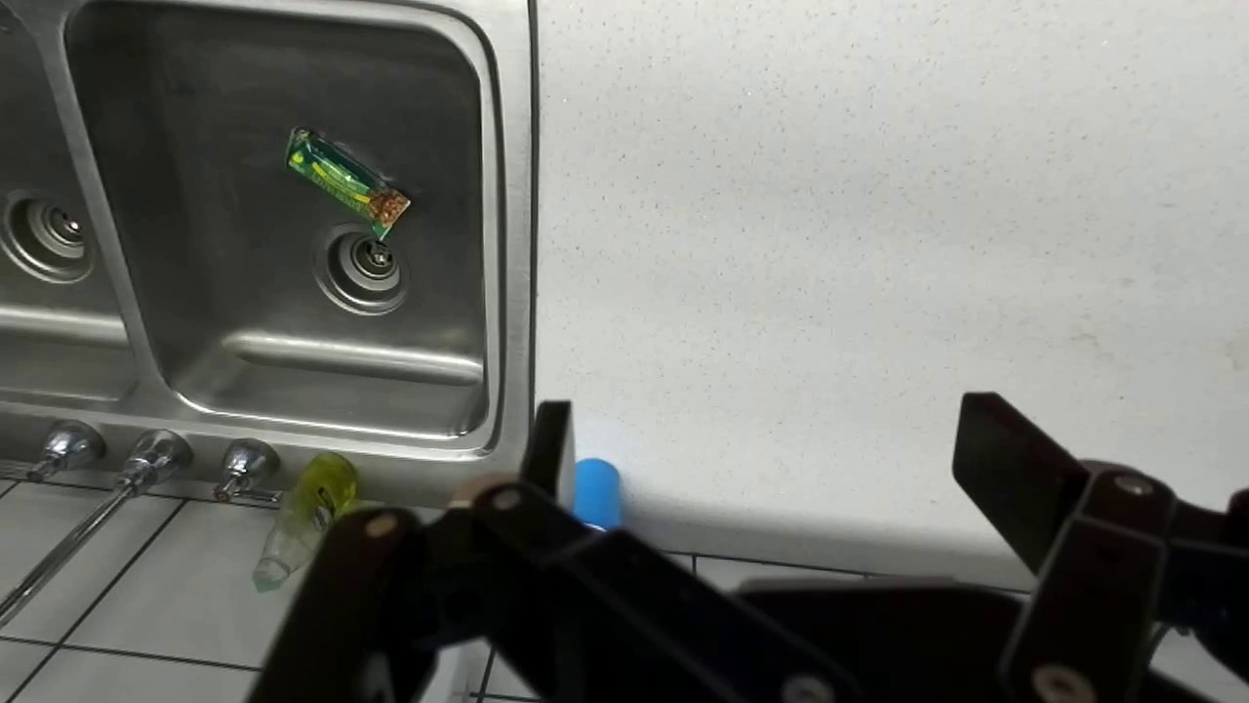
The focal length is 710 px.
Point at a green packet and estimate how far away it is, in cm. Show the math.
Pixel: (336, 179)
Edges: (289, 137), (395, 220)
Apparent span = sqrt((395 - 289)**2 + (220 - 137)**2) = 135 px
True span ~ 13.6 cm
Distance = focal length * true span / apparent span = 710 * 13.6 / 135 = 71.5 cm
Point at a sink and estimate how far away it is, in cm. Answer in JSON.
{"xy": [516, 244], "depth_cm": 65.7}
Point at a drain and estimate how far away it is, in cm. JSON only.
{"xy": [360, 277], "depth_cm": 85.6}
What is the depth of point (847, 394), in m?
0.71
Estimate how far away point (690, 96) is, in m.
0.58
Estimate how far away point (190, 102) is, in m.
0.74
